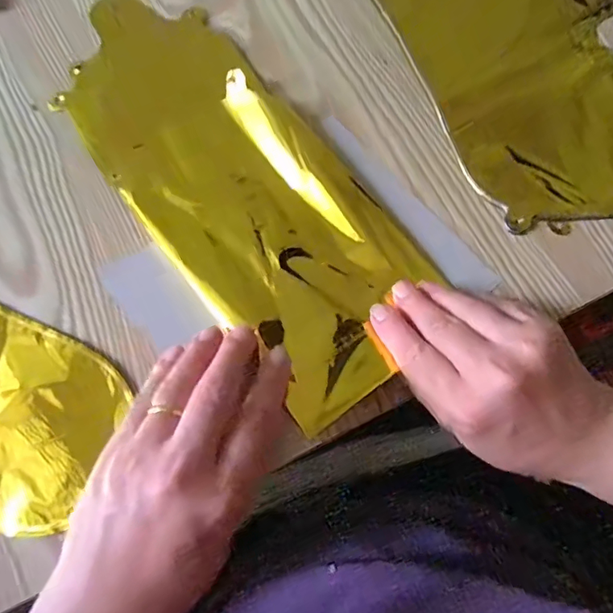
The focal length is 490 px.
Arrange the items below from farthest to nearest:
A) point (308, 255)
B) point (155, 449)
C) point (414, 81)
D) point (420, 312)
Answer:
point (414, 81)
point (308, 255)
point (420, 312)
point (155, 449)

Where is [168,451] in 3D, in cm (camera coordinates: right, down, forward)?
(-5.8, 6.1, 20.6)

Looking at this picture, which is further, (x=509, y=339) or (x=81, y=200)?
(x=81, y=200)

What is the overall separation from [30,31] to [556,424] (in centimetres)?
43.4

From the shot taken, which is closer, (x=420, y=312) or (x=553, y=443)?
(x=553, y=443)

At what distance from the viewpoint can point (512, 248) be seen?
31.7 centimetres

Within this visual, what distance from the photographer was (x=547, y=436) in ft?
0.752

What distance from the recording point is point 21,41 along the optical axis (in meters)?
0.365

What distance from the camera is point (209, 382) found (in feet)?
0.733

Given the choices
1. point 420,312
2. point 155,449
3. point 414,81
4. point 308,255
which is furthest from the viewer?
point 414,81

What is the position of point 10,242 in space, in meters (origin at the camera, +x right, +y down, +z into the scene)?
(-0.190, -0.041, 0.318)

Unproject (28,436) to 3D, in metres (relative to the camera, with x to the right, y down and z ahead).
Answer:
(-0.157, 0.074, 0.278)

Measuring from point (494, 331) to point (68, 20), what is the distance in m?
0.373

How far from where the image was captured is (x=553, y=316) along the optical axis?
0.997 ft

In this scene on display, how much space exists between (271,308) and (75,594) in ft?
0.535

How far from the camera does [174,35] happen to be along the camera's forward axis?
364 mm

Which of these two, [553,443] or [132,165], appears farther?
[132,165]

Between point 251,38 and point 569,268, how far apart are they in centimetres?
27.8

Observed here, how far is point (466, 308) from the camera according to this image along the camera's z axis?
0.857 feet

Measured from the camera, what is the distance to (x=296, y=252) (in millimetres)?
304

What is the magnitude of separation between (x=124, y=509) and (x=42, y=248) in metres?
0.193

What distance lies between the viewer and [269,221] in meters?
0.311

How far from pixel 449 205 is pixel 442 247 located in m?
0.032
